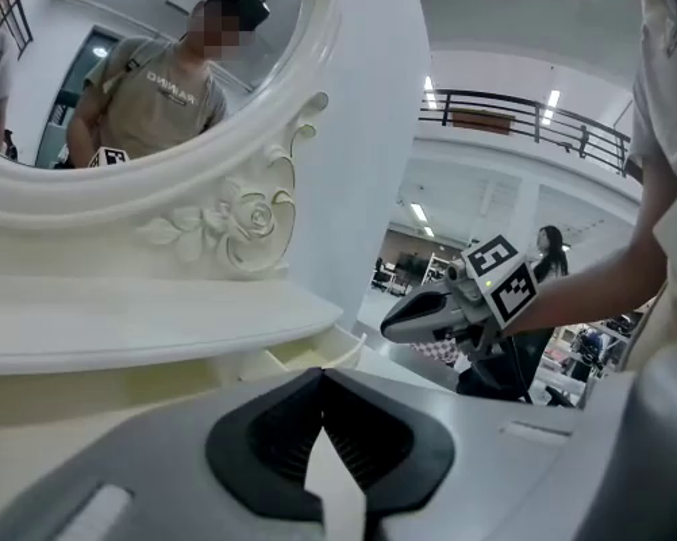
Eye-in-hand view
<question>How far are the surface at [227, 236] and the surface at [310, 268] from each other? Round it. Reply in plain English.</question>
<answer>The segment joining the surface at [227, 236] and the surface at [310, 268] has a length of 23 centimeters.</answer>
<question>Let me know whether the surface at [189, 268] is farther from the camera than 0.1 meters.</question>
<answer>yes</answer>
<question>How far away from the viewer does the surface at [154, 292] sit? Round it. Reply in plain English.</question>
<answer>The camera sees the surface at [154, 292] at a depth of 16 centimeters.</answer>
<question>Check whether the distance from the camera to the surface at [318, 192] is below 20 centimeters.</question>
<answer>no</answer>
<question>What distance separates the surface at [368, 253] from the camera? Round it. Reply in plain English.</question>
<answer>The distance between the lens and the surface at [368, 253] is 77 centimeters.</answer>
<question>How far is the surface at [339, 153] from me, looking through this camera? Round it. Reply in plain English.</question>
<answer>From where the picture was taken, the surface at [339, 153] is about 40 centimeters away.</answer>
